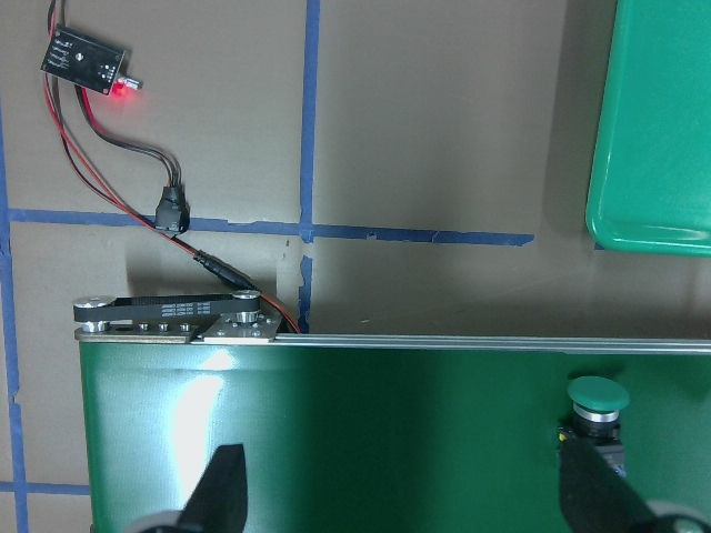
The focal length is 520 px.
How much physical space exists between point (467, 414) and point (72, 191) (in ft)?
1.129

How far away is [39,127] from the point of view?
394mm

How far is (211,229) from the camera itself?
1.350 ft

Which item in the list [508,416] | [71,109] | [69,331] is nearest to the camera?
[508,416]

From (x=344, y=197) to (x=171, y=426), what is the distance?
0.698 feet

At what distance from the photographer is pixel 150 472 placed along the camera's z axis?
1.203ft

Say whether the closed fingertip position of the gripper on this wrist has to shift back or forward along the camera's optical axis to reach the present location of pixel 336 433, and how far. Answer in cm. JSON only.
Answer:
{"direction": "forward", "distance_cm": 20.4}

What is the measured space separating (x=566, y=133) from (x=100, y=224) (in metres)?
0.376

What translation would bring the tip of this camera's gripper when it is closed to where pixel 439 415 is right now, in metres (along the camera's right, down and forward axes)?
(0.044, 0.046, 0.202)

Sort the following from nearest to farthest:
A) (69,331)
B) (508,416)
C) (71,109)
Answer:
(508,416), (71,109), (69,331)

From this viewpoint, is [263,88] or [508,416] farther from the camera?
[263,88]

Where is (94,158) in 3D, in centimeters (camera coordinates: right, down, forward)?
(-20.4, -8.6, 39.9)

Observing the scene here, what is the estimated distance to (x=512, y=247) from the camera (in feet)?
1.388

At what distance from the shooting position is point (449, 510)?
0.375 meters

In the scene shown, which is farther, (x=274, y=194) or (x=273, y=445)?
(x=274, y=194)

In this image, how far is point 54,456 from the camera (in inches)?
17.41

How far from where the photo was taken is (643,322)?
438mm

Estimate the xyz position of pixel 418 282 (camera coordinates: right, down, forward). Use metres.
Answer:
(0.049, 0.012, 0.425)

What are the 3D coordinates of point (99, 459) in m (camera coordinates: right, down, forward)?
(-0.184, 0.135, 0.365)

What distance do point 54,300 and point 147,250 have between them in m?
0.087

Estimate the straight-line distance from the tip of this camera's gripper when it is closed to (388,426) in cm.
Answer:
21.1

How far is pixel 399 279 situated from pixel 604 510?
312 millimetres

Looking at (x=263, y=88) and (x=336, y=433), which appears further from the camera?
(x=263, y=88)

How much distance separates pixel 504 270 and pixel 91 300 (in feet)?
1.032

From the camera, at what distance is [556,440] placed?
1.207 feet

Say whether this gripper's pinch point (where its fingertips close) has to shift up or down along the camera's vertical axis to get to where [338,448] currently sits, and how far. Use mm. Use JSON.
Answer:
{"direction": "down", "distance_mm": 70}

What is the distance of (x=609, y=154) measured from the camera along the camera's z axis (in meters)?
0.387
